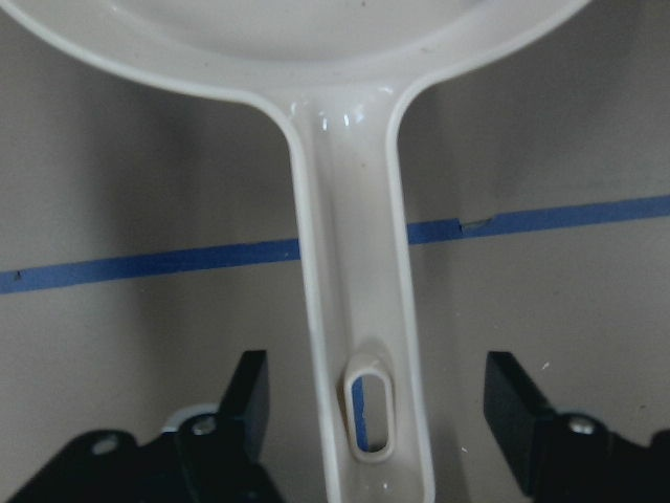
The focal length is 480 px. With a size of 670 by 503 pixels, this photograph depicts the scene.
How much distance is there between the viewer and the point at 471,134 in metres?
0.209

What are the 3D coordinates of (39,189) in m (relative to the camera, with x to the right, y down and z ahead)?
(-0.124, -0.025, 0.199)

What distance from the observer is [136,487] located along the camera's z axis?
0.292 feet

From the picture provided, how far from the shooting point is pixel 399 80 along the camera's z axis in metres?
0.189

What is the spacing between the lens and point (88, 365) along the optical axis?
0.217 m

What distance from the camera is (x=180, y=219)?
0.677 feet

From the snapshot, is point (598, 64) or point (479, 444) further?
point (479, 444)

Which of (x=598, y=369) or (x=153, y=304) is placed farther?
(x=598, y=369)

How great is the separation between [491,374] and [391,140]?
0.284 ft

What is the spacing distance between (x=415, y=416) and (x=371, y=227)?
7.4 cm

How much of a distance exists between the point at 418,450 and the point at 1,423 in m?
0.188

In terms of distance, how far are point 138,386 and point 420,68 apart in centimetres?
18.5

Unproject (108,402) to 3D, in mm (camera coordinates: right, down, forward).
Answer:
(-106, 70, 222)

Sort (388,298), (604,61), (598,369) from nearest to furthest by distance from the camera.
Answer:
(388,298) < (604,61) < (598,369)

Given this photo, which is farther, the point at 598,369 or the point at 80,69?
the point at 598,369

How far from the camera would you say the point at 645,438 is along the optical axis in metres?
0.249

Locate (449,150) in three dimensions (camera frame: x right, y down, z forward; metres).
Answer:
(0.047, -0.043, 0.209)

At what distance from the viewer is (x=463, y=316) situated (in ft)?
0.743

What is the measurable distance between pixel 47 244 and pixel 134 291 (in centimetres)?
4.0

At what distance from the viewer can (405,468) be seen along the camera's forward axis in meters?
0.180

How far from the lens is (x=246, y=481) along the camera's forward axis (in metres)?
0.090

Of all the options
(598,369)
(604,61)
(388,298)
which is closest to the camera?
(388,298)

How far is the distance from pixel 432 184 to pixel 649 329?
0.132 metres
